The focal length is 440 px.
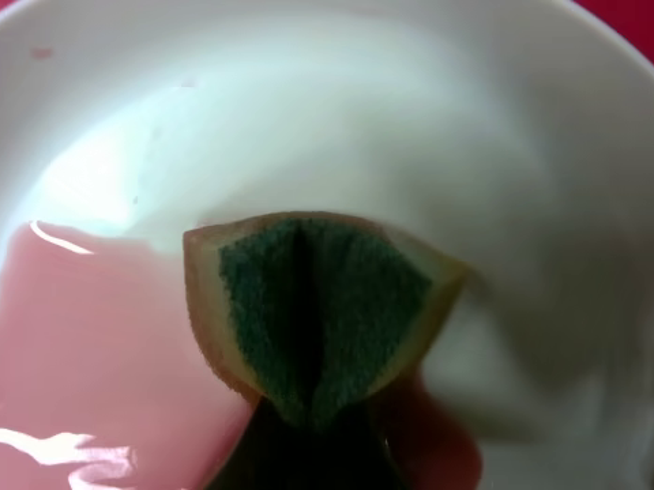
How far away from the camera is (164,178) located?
84 mm

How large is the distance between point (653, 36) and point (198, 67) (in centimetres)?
9.5

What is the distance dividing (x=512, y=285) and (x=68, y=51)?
0.317 feet

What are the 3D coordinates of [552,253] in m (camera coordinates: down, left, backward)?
(0.002, -0.047, -0.094)

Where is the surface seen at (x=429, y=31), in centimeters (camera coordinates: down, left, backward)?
(-4.0, -1.9, -8.3)

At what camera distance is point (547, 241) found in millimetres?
93

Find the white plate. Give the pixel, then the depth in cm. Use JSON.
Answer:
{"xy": [491, 123], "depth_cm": 8.8}

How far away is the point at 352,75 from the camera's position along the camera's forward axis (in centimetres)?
8.3

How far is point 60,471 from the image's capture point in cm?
9.3

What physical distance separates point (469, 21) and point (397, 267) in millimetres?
48

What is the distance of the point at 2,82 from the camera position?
0.075 meters

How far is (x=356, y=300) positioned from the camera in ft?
0.262

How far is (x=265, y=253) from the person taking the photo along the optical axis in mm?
83

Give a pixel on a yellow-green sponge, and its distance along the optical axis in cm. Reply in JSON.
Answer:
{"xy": [319, 320], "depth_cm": 7.9}

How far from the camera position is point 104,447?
3.71 inches

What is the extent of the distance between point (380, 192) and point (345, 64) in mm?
25
